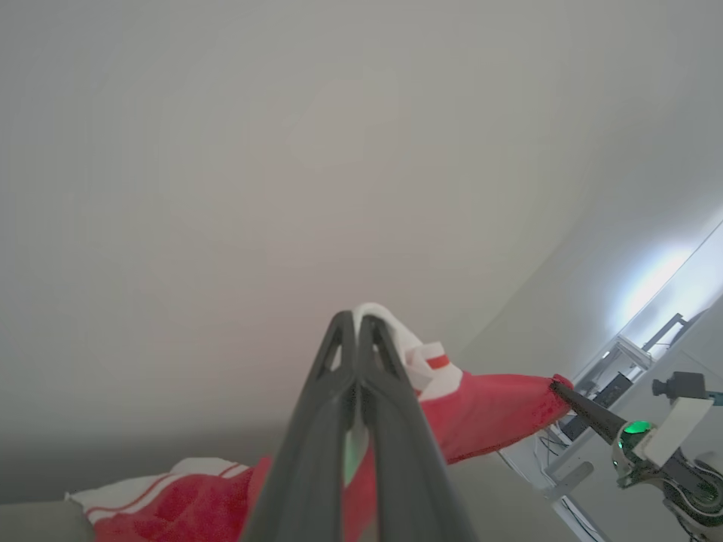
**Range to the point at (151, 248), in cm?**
29.2 centimetres

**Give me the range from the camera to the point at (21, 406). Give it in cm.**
31.5 centimetres

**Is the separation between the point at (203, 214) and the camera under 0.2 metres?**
No

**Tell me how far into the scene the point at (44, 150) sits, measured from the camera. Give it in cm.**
23.2 centimetres

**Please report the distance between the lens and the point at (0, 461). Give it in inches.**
13.2 inches

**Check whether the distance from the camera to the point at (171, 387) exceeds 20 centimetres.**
Yes

